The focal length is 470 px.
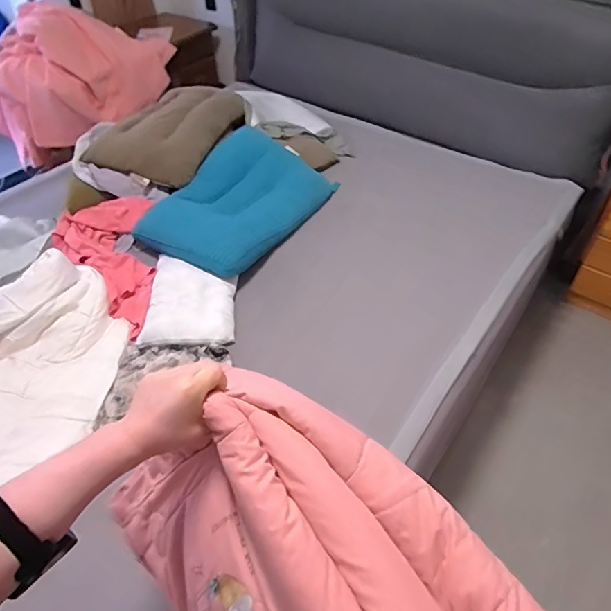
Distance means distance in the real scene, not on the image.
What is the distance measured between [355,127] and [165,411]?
1.84 m

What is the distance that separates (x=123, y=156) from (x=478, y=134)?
1.69 meters

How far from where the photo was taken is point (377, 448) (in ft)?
1.76

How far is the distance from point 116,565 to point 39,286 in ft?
2.52

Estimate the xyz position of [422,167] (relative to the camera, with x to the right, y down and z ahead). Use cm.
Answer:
(48.0, -56.5, 193.3)

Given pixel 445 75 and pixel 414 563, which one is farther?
pixel 445 75

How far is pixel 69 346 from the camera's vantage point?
1.24 m

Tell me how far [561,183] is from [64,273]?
166.1 centimetres

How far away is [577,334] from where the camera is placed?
6.090 ft

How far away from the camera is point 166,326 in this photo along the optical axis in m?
1.34

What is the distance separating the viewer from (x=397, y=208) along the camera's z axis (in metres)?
1.85

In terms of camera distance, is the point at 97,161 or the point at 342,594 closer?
the point at 342,594

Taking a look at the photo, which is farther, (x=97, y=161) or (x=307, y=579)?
(x=97, y=161)

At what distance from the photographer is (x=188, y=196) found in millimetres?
1573

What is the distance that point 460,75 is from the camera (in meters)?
2.31

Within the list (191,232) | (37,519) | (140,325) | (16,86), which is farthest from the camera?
(16,86)

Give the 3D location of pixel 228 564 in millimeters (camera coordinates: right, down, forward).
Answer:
(-81, 275, 498)

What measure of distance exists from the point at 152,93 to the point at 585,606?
279.0 cm

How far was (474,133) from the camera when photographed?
2.34 metres

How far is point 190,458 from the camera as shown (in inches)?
23.32

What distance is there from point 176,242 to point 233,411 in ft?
3.73

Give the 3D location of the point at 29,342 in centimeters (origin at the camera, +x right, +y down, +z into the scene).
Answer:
(-73.5, 9.9, 125.2)

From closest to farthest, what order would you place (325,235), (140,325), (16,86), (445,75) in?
(140,325), (325,235), (16,86), (445,75)
